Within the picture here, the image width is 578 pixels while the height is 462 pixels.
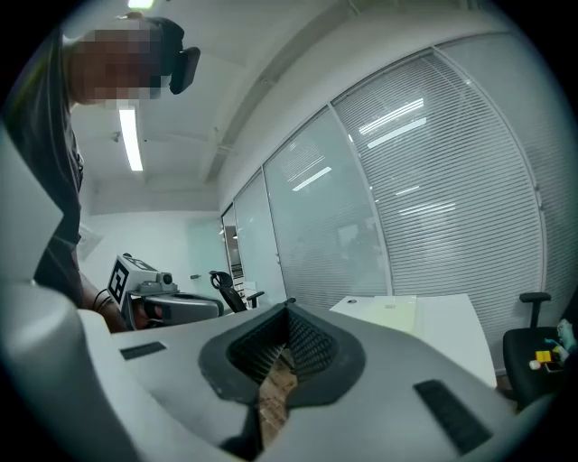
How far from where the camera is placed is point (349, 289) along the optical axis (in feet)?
3.011

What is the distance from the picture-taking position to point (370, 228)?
0.810 metres

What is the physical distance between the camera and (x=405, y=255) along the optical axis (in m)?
0.656

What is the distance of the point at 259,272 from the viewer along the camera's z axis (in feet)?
5.851

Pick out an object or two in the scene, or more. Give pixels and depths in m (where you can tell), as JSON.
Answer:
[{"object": "sheet", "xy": [394, 314], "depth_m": 0.495}, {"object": "table", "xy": [447, 336]}]

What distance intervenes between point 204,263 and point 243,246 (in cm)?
119.6

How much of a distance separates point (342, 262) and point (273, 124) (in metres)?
1.743

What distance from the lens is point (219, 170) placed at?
2.913 m

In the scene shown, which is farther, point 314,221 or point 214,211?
point 214,211

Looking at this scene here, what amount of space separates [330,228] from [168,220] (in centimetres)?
313.6

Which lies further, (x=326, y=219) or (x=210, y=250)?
(x=210, y=250)

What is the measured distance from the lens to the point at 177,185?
2559mm

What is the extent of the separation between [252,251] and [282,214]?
81.6 cm

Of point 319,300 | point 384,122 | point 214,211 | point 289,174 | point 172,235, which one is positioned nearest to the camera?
point 384,122

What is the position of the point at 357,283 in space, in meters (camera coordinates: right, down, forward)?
(0.471, 0.373, 0.875)

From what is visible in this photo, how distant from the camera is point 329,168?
998mm

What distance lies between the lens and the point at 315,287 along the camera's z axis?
1.136 metres

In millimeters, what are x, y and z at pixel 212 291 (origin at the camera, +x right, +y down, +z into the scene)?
(-1609, 1257, 2458)
